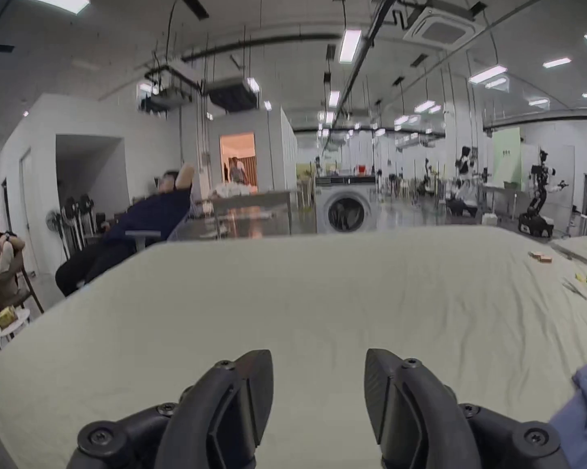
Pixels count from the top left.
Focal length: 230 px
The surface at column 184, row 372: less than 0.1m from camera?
Nope
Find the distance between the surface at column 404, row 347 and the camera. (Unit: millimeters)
~308mm
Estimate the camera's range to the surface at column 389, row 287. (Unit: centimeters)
~51.2cm
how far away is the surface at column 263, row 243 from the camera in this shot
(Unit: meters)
~0.993m
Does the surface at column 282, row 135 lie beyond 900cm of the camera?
Nope
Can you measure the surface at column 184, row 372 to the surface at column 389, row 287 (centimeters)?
~47.0cm
